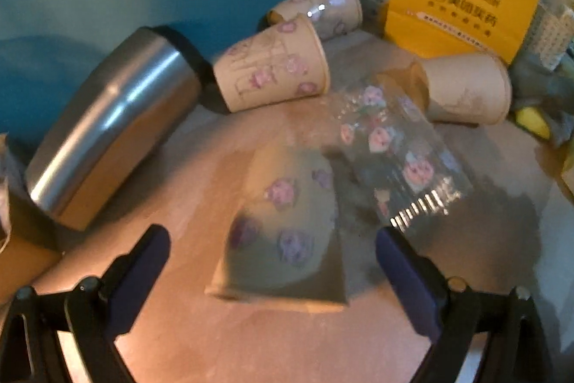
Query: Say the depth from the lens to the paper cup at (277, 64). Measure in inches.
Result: 7.4 in
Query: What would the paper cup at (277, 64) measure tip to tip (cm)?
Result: 8.3 cm
